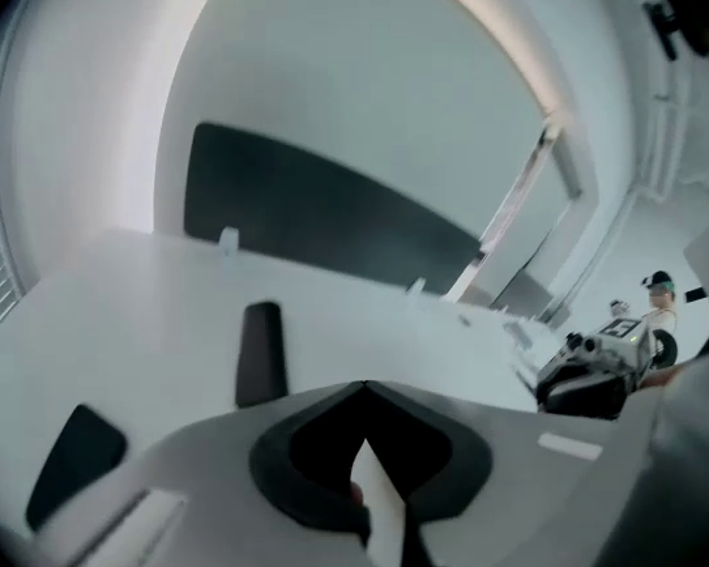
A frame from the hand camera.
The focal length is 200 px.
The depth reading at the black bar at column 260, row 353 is 23.5cm.
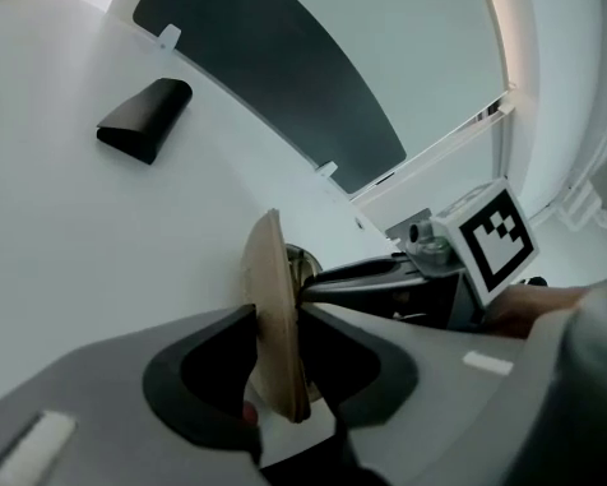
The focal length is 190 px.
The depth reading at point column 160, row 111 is 14.2cm.
